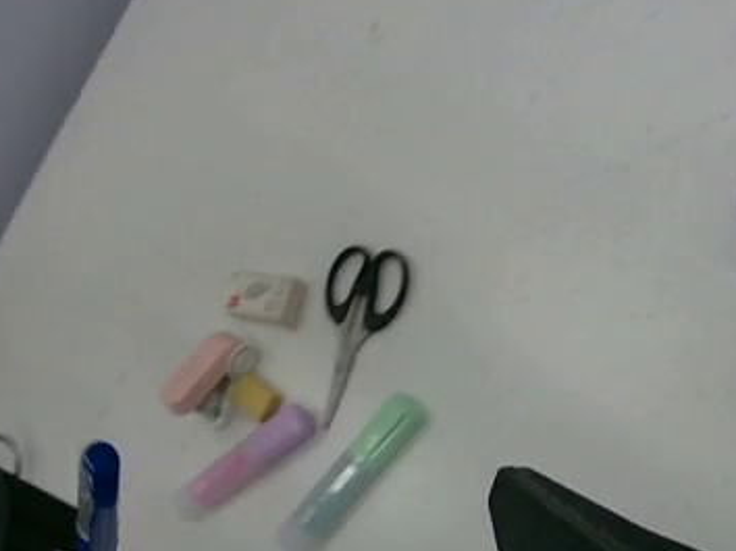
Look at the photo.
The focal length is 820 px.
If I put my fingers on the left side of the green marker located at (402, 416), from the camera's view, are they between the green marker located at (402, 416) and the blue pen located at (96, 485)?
yes
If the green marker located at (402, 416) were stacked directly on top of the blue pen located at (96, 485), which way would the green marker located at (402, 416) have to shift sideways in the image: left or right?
left
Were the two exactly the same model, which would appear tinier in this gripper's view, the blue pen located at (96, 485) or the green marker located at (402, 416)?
the green marker
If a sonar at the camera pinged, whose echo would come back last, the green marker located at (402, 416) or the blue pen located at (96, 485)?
the green marker
